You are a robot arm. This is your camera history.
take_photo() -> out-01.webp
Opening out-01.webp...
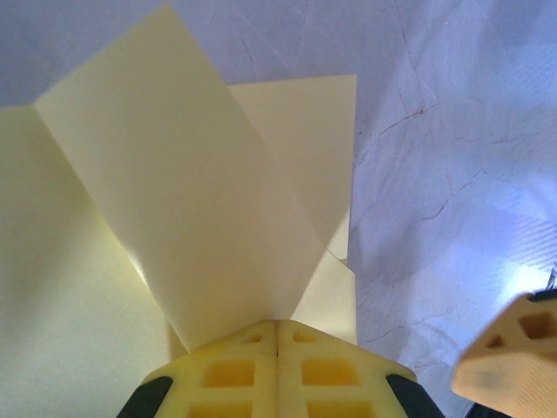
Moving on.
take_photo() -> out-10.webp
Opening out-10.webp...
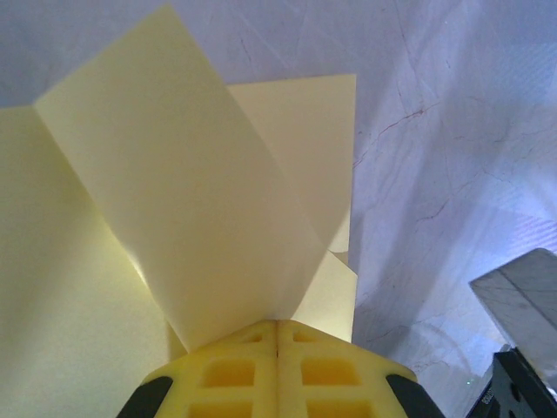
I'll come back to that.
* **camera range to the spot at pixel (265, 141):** 7 centimeters.
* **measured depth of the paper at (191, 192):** 6 centimeters.
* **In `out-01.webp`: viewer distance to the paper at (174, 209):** 6 centimeters.
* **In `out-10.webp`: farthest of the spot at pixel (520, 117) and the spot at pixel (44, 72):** The spot at pixel (520, 117).
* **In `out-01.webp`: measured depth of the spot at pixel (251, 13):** 7 centimeters.
